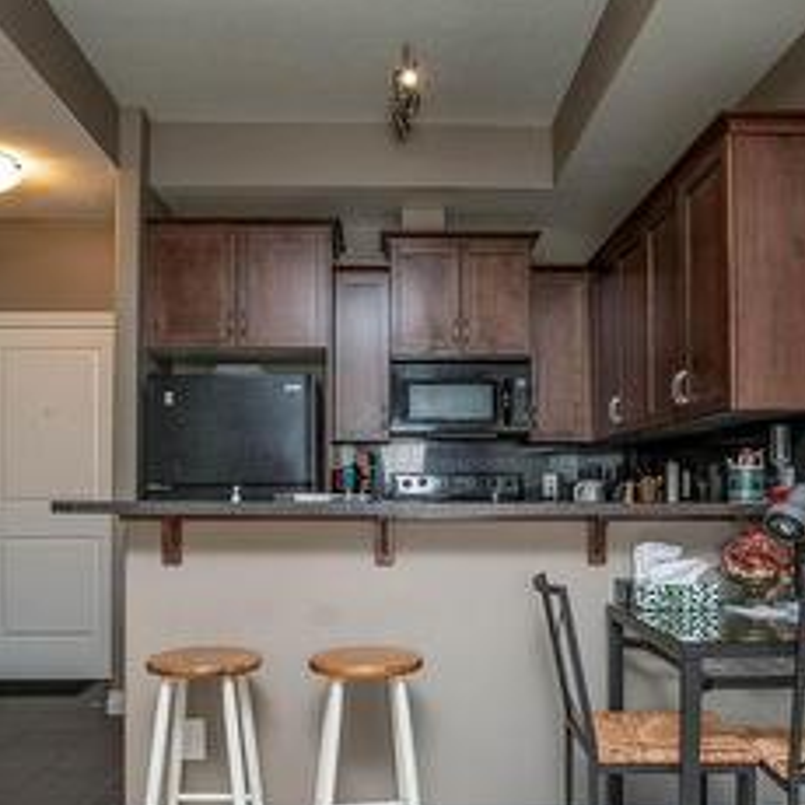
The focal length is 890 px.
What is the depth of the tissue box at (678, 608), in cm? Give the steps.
Opposite edges: (634, 606), (724, 609)
Real span ≈ 23.5 cm
Apparent span = √((724 − 634)² + (609 − 606)²) = 90 px
Distance from the camera = focal length × real span / apparent span = 890 × 23.5 / 90 = 232.4 cm
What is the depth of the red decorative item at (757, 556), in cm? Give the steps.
Opposite edges: (756, 524), (757, 597)
Real span ≈ 20.9 cm
Apparent span = √((757 − 756)² + (597 − 524)²) = 73 px
Distance from the camera = focal length × real span / apparent span = 890 × 20.9 / 73 = 254.8 cm
